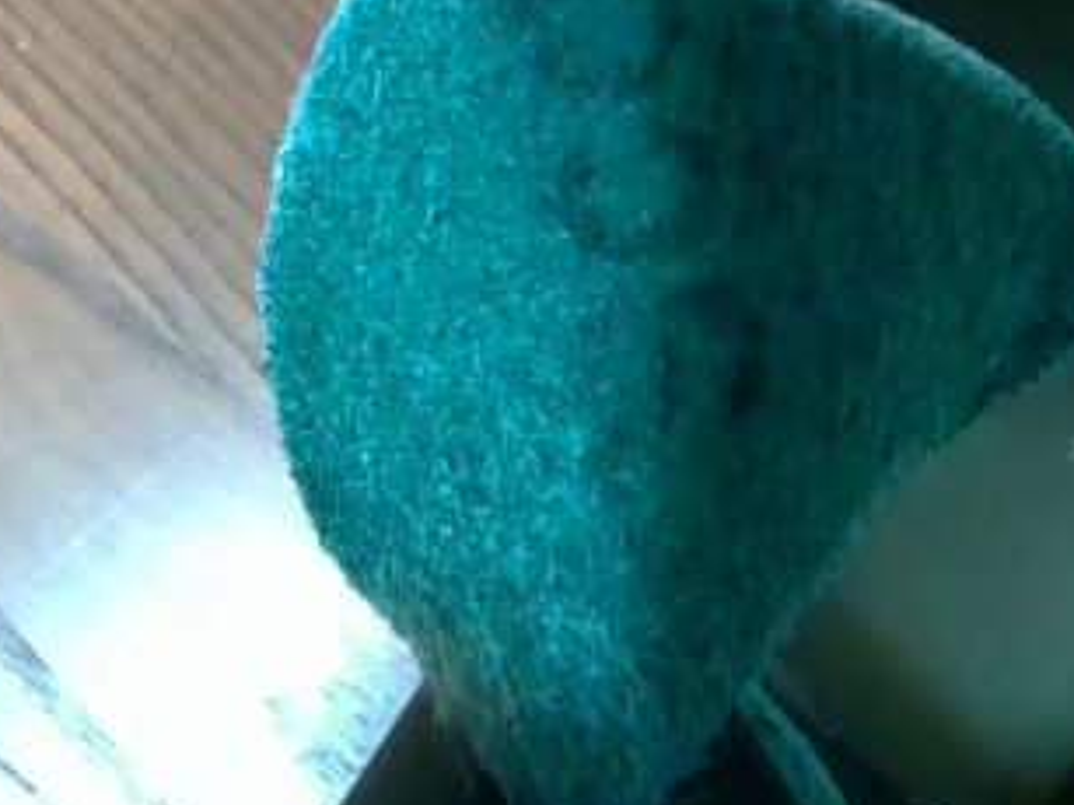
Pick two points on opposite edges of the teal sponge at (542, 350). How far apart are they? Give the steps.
True size ≈ 5.1 cm
Opposite edges: (336, 561), (882, 3)
Apparent size = √((882 - 336)² + (561 - 3)²) = 781 px
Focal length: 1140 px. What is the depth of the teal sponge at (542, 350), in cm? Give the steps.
Distance from the camera = focal length · true size / apparent size = 1140 · 5.1 / 781 = 7.4 cm
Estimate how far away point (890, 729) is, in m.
0.227
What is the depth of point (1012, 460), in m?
0.231
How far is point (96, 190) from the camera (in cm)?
23.5
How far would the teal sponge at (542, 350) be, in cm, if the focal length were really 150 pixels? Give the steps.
Distance from the camera = focal length · true size / apparent size = 150 · 5.1 / 781 = 1.0 cm
